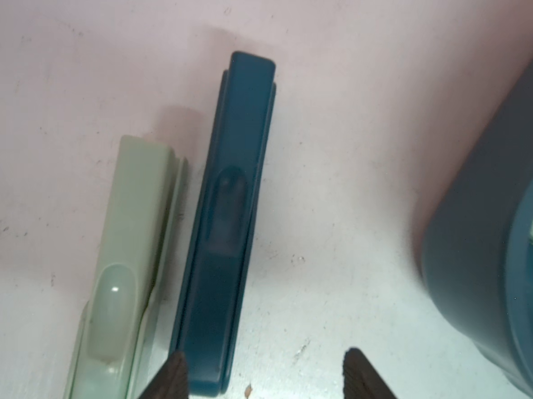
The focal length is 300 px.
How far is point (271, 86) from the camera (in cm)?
13.5
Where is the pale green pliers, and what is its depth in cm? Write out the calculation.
Location: (126, 261)
Edge pixels: (86, 304), (154, 319)
Apparent size = sqrt((154 - 86)^2 + (319 - 304)^2) = 70 px
Actual size: about 2.7 cm
Distance from the camera = focal length * actual size / apparent size = 300 * 2.7 / 70 = 11.6 cm
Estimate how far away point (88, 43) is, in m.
0.153
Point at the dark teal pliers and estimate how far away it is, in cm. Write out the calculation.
Location: (229, 213)
Edge pixels: (194, 220), (253, 229)
Apparent size = sqrt((253 - 194)^2 + (229 - 220)^2) = 60 px
Actual size: about 2.6 cm
Distance from the camera = focal length * actual size / apparent size = 300 * 2.6 / 60 = 13.0 cm
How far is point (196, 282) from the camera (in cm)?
12.6
